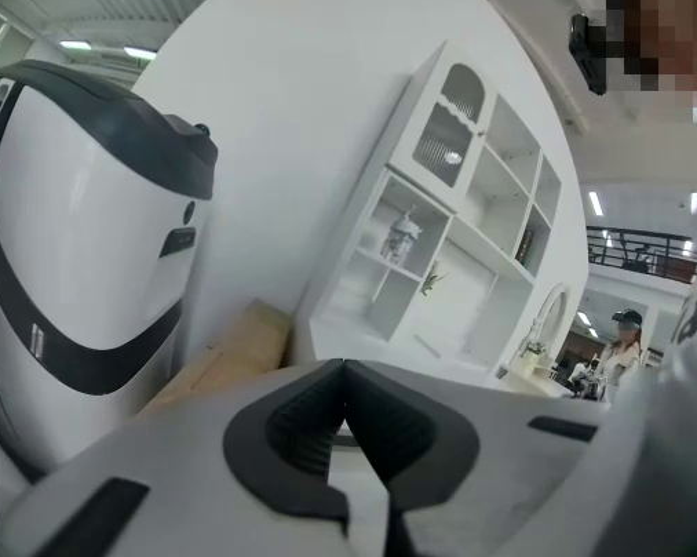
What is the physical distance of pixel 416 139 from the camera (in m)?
0.540

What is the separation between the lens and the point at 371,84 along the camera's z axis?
2.215 feet

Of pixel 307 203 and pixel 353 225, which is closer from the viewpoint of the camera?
pixel 353 225

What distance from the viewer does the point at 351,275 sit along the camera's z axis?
2.824 feet

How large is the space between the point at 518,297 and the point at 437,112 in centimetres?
99.1

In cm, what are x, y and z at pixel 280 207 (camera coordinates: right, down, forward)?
(-25.6, -26.4, 72.6)

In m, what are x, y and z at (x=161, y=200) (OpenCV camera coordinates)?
(-0.307, -0.122, 0.256)

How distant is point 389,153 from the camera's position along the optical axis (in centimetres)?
56.0

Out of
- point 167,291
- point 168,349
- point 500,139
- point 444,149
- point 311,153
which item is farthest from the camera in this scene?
point 500,139

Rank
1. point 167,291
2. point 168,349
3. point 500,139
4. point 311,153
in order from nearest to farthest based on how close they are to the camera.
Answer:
point 167,291 → point 168,349 → point 311,153 → point 500,139

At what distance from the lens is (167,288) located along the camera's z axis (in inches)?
15.51

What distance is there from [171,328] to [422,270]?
31.23 inches

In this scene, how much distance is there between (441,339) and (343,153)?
1053mm

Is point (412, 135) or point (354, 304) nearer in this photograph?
point (412, 135)

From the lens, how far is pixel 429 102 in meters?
0.518

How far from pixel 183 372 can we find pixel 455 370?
0.876m

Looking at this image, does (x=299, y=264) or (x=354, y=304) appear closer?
(x=299, y=264)

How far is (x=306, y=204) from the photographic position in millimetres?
748

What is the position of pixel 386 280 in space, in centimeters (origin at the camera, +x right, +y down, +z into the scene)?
(16.2, 1.0, 88.4)

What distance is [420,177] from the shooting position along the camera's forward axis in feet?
1.872

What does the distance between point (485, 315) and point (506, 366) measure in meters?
0.698

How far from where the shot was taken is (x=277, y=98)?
2.007ft

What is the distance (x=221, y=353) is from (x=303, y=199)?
58.8 cm
